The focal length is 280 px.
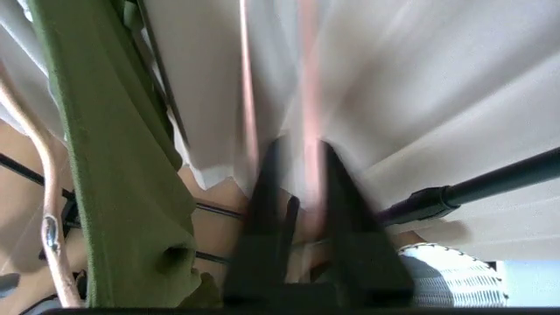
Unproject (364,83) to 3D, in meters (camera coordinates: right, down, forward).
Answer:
(0.153, -0.127, 0.494)

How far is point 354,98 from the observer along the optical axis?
534 millimetres

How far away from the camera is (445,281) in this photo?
76.3 centimetres

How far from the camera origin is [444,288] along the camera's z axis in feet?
2.556

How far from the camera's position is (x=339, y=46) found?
0.441 metres

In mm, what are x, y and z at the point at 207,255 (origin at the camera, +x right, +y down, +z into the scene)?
(-225, 322, 925)

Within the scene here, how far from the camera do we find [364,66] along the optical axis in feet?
1.518

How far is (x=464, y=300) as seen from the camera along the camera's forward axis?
74.2cm

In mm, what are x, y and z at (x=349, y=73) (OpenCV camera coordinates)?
(125, -142, 487)

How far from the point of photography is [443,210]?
0.289 metres

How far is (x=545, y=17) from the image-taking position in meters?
0.320

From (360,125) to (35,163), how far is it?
1054 millimetres

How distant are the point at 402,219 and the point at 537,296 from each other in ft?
3.127

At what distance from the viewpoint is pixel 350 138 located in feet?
2.109
